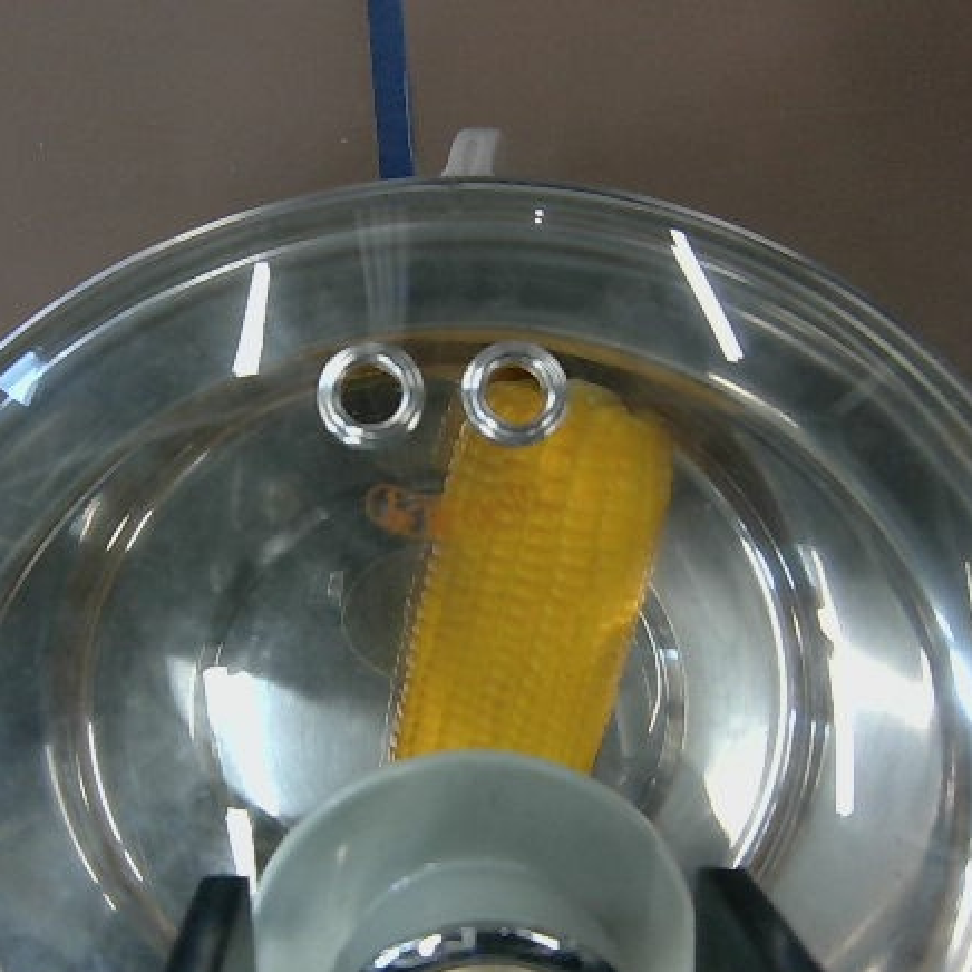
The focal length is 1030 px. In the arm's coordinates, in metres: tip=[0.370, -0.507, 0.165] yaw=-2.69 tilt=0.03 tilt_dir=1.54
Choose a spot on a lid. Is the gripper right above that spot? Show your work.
Lid: at (108, 640)
Where the gripper would land: (471, 915)
Gap right in the image ≈ -0.084 m
Gap up in the image ≈ 0.022 m
Image right, in the arm's axes = (cos(yaw), sin(yaw)) = (cos(-2.69), sin(-2.69)) = (-0.900, -0.436)
Image up, in the arm's axes = (-sin(yaw), cos(yaw)) = (0.436, -0.900)
Move = gap right · image right + gap up · image up = -0.084 · (-0.900, -0.436) + 0.022 · (0.436, -0.900) = (0.085, 0.017) m
New position = tip + move = (0.370, -0.507) + (0.085, 0.017) = (0.455, -0.490) m
Length of the move = √(0.085² + 0.017²) = 0.087 m
Lined up (within 0.02 m)? 0.087 ≥ 0.02, so no
